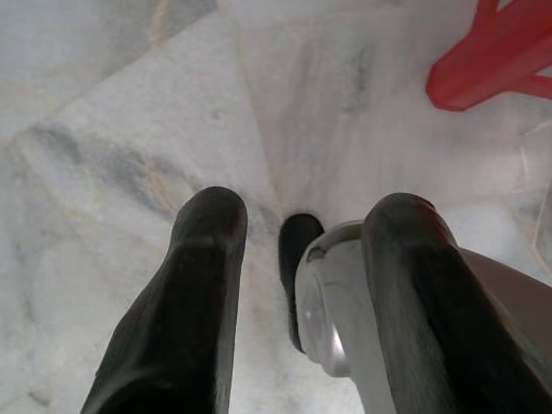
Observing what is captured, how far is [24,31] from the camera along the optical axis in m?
0.63

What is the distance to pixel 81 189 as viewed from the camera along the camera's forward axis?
0.64 metres

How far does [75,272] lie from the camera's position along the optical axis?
2.088 ft

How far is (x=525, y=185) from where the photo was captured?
0.65 meters

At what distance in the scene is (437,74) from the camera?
0.61 meters

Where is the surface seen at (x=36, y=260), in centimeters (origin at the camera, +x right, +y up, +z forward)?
(-35.1, -7.8, 63.6)

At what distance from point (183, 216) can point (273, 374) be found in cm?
59.9

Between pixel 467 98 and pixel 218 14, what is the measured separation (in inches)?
14.72

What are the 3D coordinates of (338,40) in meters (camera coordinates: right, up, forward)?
(0.092, 0.247, 0.639)

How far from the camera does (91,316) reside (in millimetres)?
637

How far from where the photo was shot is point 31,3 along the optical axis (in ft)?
2.08

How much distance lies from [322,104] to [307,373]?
0.40 m

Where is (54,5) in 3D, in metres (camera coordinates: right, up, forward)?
(-0.328, 0.297, 0.634)

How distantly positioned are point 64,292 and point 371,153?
19.44 inches

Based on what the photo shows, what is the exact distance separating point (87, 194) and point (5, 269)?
0.536ft

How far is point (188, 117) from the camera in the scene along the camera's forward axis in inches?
25.04

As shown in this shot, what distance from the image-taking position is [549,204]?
2.132ft

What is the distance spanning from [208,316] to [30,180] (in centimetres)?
67.5
